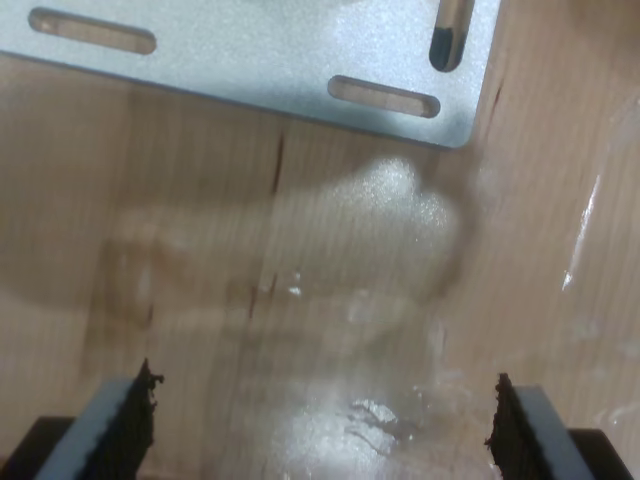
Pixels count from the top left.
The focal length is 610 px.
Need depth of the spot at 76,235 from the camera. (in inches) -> 7.0 in.
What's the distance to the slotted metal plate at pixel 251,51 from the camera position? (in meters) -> 0.175 m.
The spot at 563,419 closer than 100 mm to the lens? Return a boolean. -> False
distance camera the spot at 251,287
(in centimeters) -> 18.6 cm.
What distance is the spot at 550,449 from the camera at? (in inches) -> 3.9 in.
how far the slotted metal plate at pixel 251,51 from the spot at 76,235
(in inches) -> 2.9 in.
